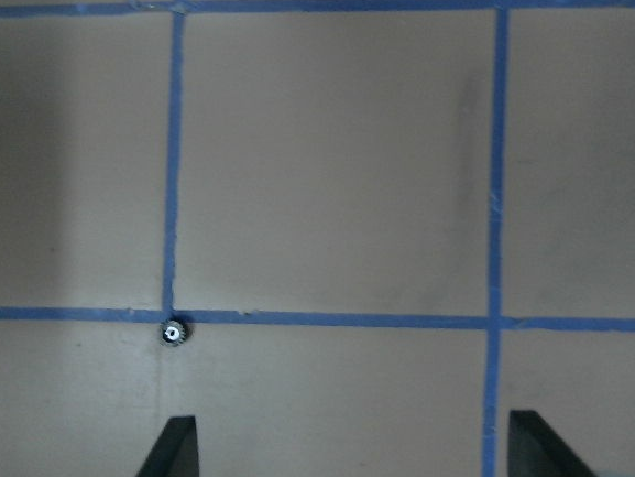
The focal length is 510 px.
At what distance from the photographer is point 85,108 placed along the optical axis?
39.3 cm

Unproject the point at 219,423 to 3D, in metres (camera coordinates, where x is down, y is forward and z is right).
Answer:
(0.141, 0.390, -0.075)

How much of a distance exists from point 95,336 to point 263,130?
20.5 centimetres

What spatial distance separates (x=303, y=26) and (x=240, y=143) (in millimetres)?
99

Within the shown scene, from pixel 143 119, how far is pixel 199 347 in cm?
18.0

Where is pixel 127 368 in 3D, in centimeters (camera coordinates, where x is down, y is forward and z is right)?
(10.0, 39.3, -14.7)

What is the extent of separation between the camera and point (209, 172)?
389 millimetres

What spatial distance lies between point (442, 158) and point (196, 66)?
0.198 metres

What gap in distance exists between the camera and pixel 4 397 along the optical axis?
39.7 centimetres

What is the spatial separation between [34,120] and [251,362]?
0.252m

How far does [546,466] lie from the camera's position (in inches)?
4.78

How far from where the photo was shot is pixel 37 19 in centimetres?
39.5

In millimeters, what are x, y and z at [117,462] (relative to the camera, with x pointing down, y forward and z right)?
(173, 394, -155)

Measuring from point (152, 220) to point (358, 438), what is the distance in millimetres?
227

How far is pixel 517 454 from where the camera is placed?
0.139 meters

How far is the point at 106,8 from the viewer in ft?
1.286

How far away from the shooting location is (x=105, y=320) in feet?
1.288

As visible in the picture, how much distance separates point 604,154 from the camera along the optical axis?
0.375 metres
